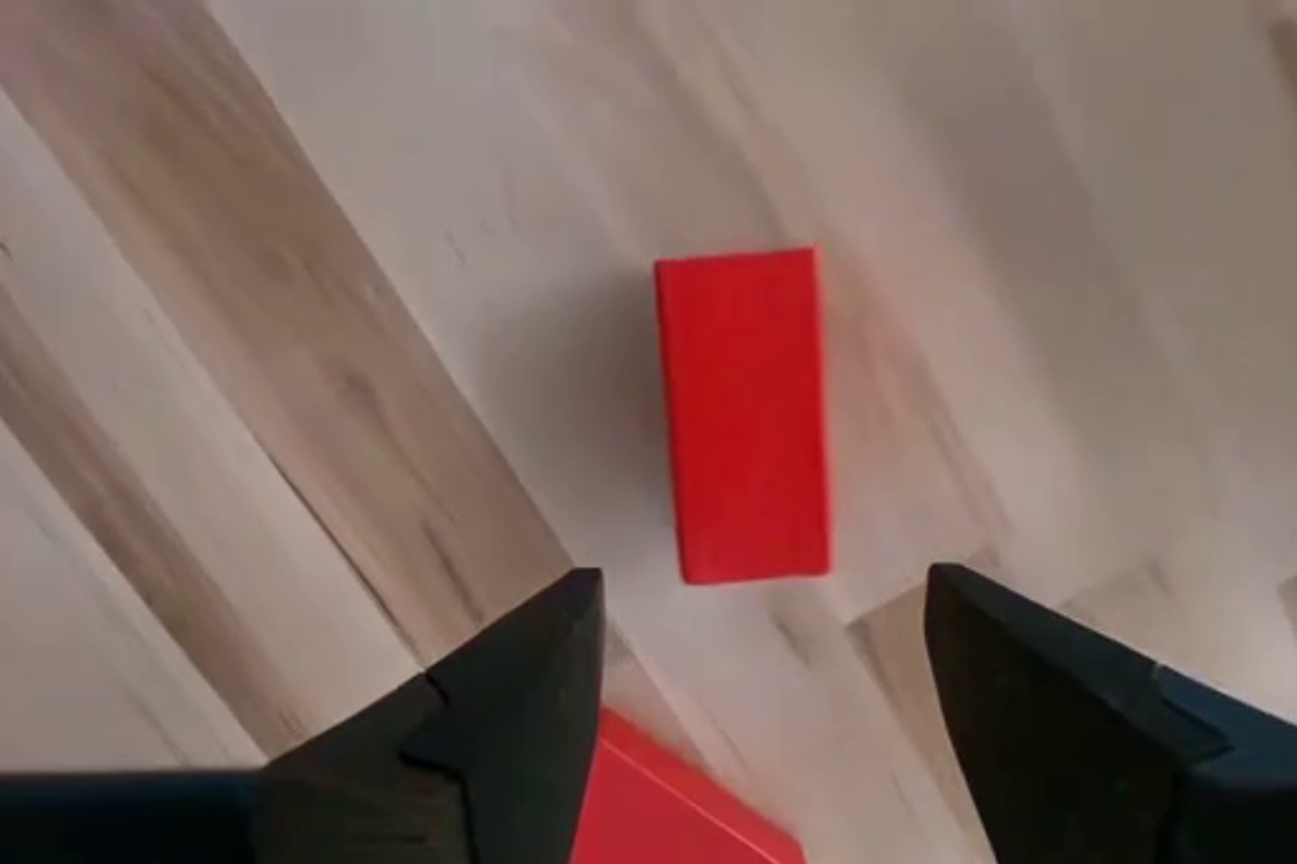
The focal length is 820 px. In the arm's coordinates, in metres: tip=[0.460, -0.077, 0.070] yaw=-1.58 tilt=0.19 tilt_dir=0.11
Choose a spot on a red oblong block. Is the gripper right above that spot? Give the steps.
Red oblong block: pixel (740, 414)
Where the gripper would land: (761, 521)
Offset right in the image ≈ -0.004 m
Offset up in the image ≈ 0.020 m
Image right, in the arm's axes = (cos(yaw), sin(yaw)) = (cos(-1.58), sin(-1.58)) = (-0.009, -1.000)
Image up, in the arm's axes = (-sin(yaw), cos(yaw)) = (1.000, -0.009)
Move = offset right · image right + offset up · image up = -0.004 · (-0.009, -1.000) + 0.020 · (1.000, -0.009) = (0.020, 0.004) m
Goal = tip + move = (0.460, -0.077) + (0.020, 0.004) = (0.480, -0.073) m
Length of the move = √(0.020² + 0.004²) = 0.02040 m
Lined up (within 0.02 m)? 0.02040 ≥ 0.02, so no
